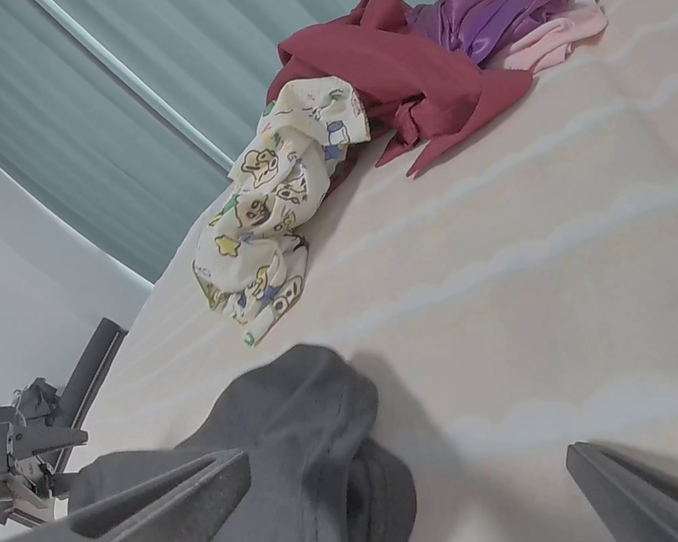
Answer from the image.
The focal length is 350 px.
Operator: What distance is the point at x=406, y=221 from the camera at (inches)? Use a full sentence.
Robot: The estimated depth of the point at x=406, y=221 from the camera is 9.3 inches.
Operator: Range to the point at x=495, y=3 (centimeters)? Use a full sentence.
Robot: In camera coordinates, the point at x=495, y=3 has a depth of 25.0 centimeters.
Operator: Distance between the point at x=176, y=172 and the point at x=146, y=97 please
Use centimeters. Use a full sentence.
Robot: The straight-line distance between the point at x=176, y=172 and the point at x=146, y=97 is 45.7 centimeters.
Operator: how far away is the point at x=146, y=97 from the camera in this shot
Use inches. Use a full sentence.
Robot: In camera coordinates, the point at x=146, y=97 has a depth of 63.4 inches.
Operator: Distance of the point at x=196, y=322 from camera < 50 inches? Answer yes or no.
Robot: Yes
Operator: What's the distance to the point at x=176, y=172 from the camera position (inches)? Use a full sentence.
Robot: The point at x=176, y=172 is at a depth of 76.4 inches.
